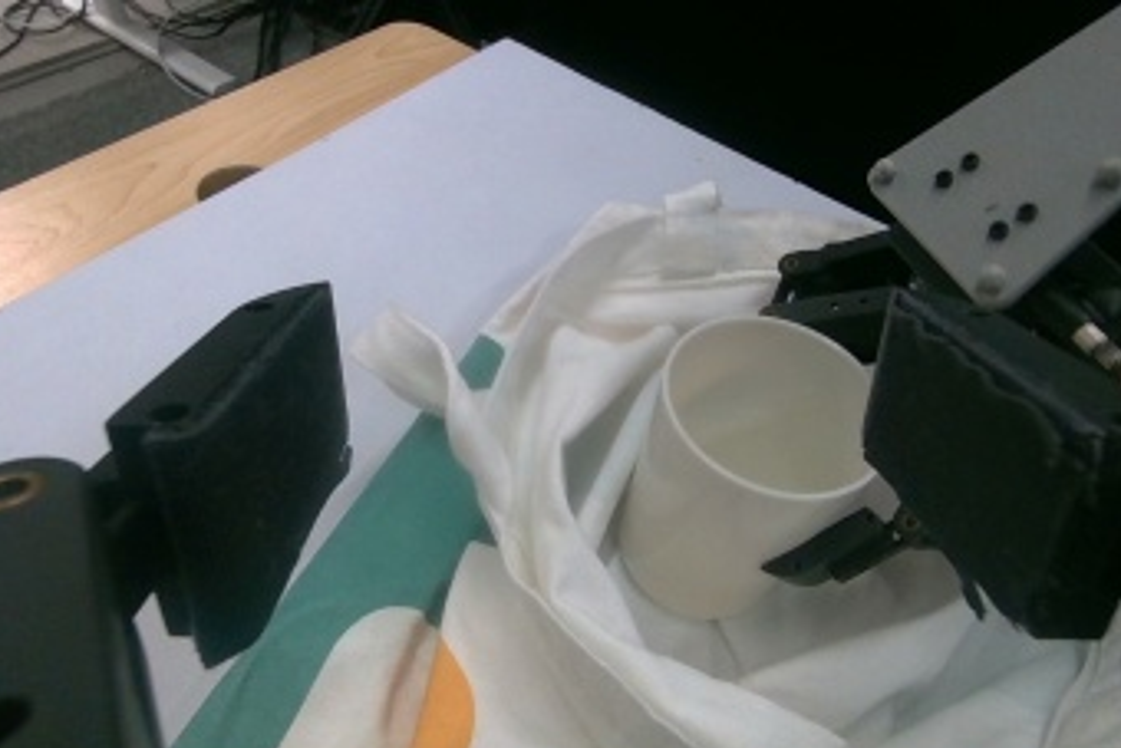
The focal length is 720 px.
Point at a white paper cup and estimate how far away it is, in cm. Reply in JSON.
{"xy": [763, 509], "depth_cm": 21.3}
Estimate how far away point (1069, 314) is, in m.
0.184
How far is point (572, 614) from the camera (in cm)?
19.3
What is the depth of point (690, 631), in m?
0.272
